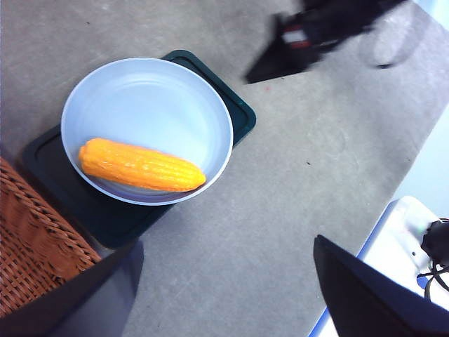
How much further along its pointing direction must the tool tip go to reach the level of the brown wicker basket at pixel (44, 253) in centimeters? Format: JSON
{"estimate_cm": 16.4}

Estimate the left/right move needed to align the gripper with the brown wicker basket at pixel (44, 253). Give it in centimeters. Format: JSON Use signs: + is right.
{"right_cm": -18.5}

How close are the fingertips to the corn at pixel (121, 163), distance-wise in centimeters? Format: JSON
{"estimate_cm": 25.5}

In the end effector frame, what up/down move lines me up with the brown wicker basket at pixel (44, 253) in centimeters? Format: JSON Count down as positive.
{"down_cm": 11.9}

